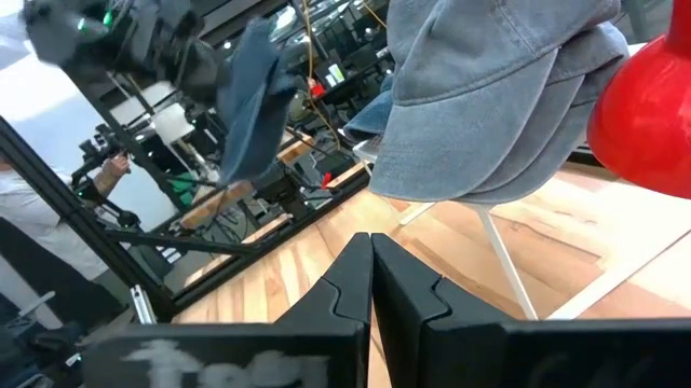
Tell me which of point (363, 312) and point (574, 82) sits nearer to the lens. Point (363, 312).
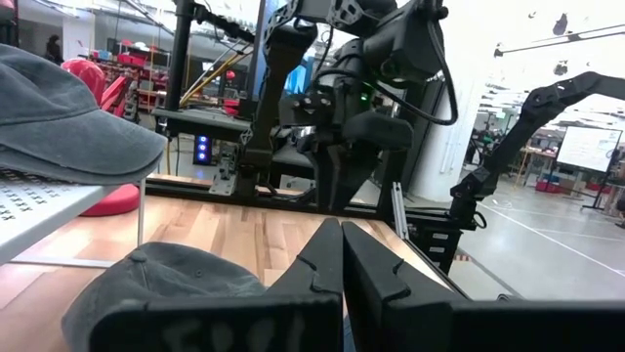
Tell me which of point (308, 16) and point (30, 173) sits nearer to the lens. Point (30, 173).
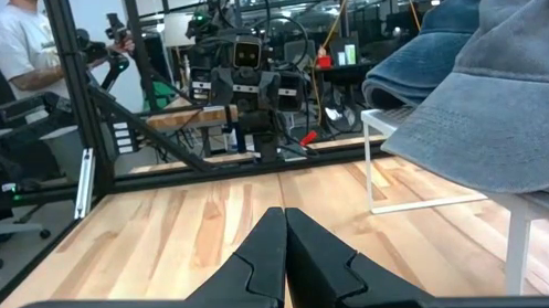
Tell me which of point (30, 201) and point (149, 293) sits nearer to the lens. Point (149, 293).
